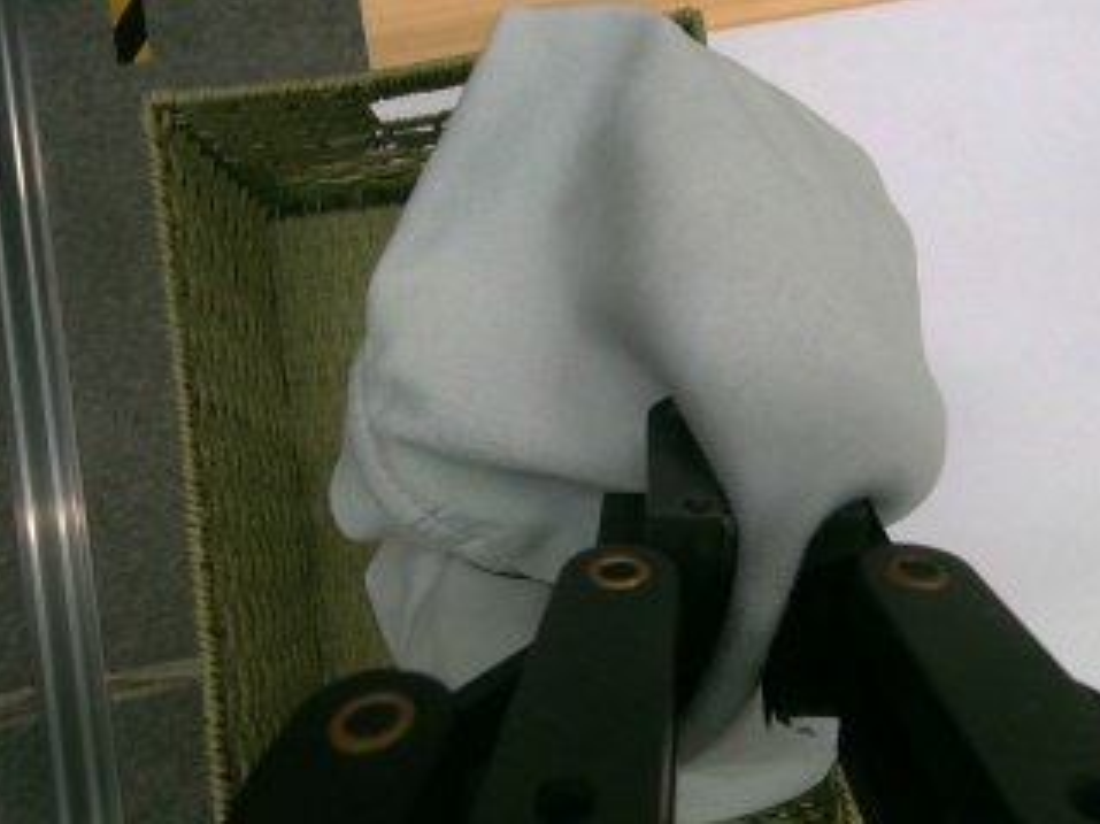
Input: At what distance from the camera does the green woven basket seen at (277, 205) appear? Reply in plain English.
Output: Close to 438 mm.
